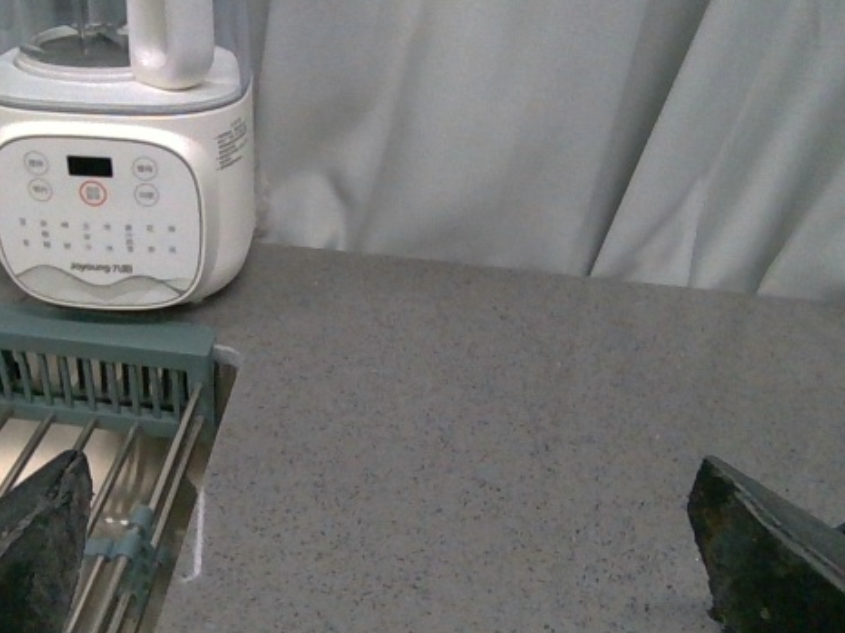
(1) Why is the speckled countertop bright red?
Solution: The speckled countertop is actually grey, not red.
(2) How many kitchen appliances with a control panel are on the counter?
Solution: Just one
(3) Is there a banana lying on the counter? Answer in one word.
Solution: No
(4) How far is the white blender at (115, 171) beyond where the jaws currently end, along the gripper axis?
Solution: roughly 15.7 in
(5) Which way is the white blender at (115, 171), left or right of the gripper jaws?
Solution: left
